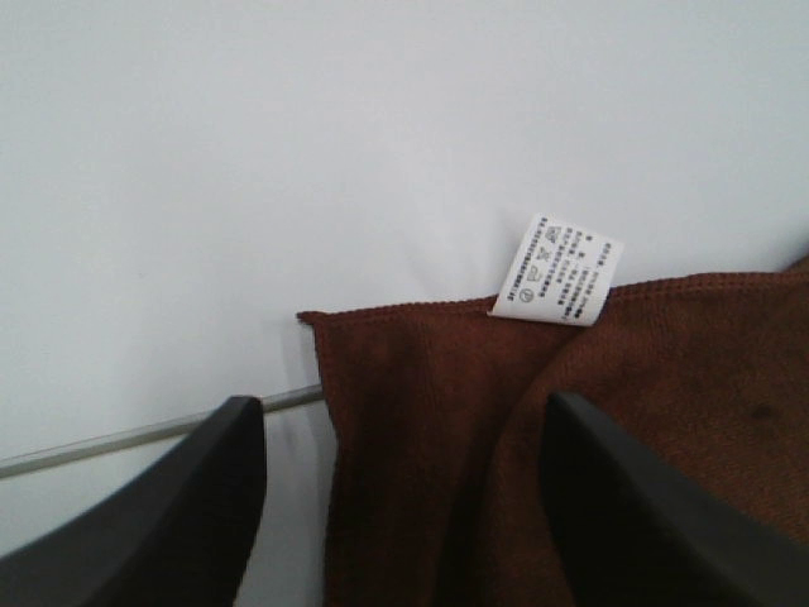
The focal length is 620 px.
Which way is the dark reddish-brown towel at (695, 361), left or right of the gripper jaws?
I'd say right.

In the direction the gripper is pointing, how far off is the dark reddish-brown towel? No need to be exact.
The dark reddish-brown towel: 7 cm.

